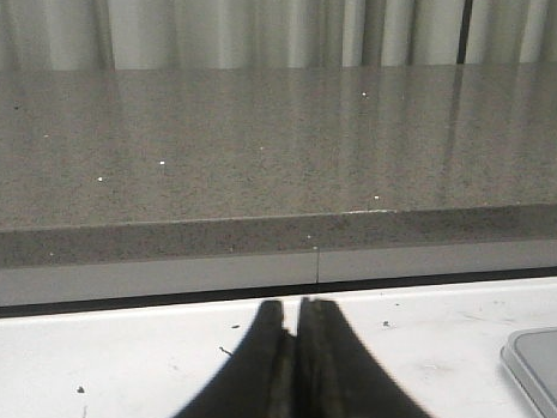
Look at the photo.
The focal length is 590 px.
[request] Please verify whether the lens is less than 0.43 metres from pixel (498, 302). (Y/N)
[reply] N
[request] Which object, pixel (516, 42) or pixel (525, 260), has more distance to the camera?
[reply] pixel (516, 42)
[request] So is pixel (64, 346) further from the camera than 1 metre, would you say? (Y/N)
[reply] N
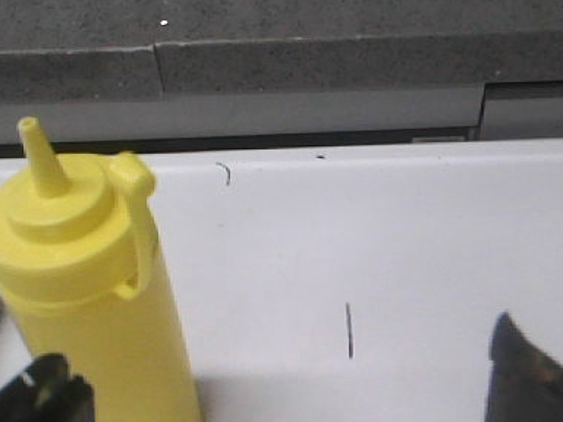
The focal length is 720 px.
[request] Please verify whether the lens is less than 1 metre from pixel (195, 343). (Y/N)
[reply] Y
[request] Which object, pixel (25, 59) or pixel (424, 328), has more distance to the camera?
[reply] pixel (25, 59)
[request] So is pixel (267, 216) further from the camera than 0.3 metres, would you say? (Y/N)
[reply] Y
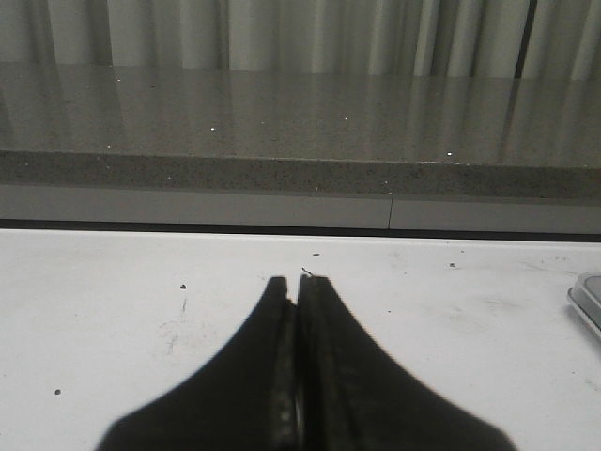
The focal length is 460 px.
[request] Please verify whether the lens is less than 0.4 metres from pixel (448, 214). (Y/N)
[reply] N
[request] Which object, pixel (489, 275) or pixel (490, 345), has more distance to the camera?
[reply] pixel (489, 275)
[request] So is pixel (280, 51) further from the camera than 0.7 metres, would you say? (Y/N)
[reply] Y
